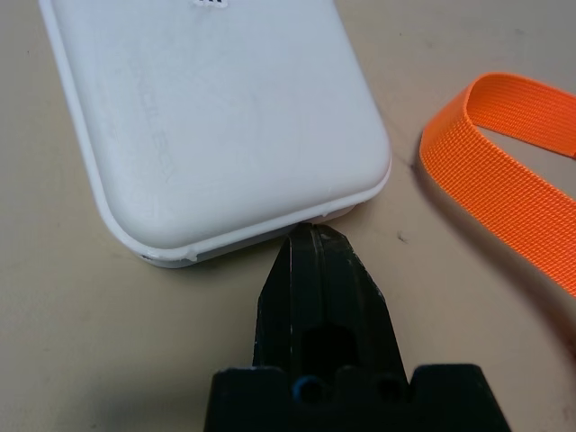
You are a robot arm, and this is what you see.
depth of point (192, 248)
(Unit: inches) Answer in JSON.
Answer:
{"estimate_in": 4.0}
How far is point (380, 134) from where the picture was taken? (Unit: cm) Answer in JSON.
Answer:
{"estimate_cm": 12.1}
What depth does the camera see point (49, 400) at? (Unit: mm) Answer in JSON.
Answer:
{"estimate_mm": 98}
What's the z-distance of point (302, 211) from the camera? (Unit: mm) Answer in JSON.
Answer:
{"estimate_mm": 109}
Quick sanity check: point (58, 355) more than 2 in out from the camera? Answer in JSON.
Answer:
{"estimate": true}
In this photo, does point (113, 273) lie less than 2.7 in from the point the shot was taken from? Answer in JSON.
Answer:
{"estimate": false}
